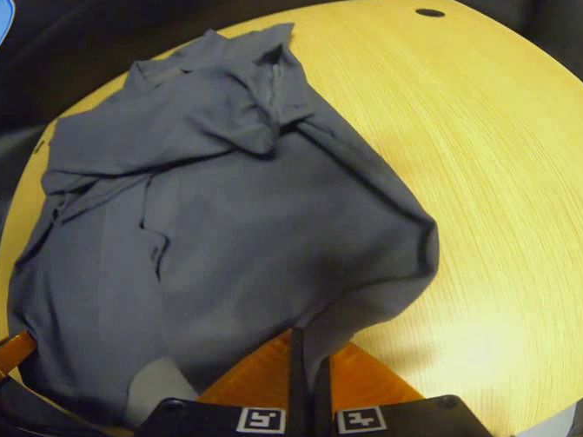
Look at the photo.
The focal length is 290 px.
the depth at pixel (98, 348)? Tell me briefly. Looking through the camera, pixel (98, 348) is about 0.192 m away.
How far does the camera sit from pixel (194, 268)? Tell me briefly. Looking through the camera, pixel (194, 268) is about 0.196 m away.
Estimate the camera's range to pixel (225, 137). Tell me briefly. The camera is separated from pixel (225, 137) by 0.219 m.
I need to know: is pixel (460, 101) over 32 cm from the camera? no
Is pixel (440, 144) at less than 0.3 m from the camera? yes
